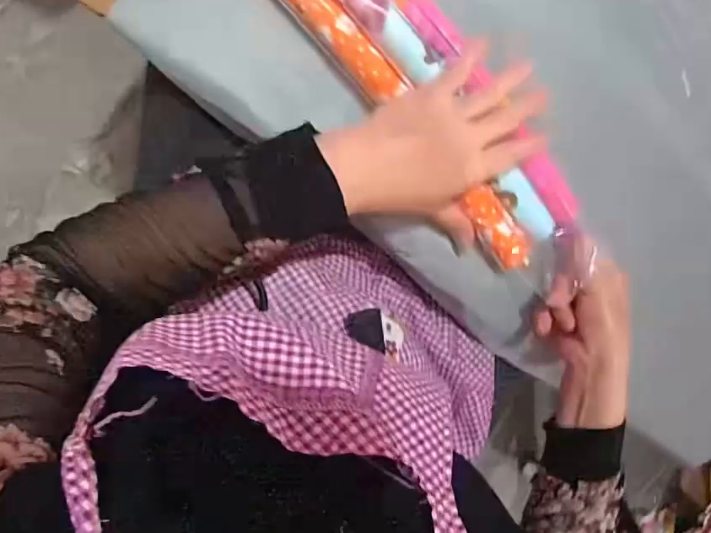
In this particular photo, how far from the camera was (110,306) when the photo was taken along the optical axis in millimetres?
270

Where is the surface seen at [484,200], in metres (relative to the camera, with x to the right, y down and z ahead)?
(0.099, -0.049, 0.386)

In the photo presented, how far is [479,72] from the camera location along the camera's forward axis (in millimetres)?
358

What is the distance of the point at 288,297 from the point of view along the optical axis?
381 mm

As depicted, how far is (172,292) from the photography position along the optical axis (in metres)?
0.297

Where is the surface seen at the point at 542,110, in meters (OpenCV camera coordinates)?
(0.150, -0.119, 0.379)

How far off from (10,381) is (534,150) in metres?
0.377

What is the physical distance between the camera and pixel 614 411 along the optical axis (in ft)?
1.229

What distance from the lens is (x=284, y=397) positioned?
0.251m

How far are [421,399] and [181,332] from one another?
144 mm

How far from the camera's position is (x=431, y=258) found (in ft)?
1.384

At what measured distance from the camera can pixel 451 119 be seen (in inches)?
13.74

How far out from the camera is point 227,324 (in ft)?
0.879

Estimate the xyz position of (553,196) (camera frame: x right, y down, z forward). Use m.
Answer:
(0.157, -0.052, 0.388)

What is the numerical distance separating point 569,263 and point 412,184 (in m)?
0.151

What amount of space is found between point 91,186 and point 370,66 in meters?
0.652
